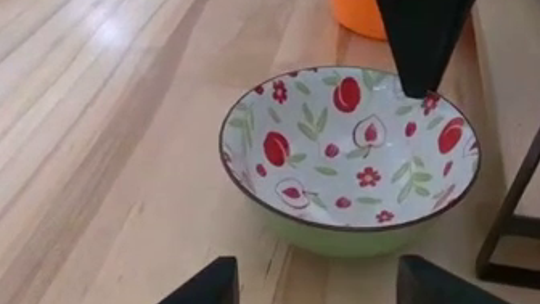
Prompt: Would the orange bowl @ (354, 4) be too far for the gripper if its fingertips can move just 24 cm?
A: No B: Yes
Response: B

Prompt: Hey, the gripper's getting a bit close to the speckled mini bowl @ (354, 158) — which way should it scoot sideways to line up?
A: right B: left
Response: A

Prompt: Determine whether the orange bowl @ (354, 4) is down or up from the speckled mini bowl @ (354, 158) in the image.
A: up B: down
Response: A

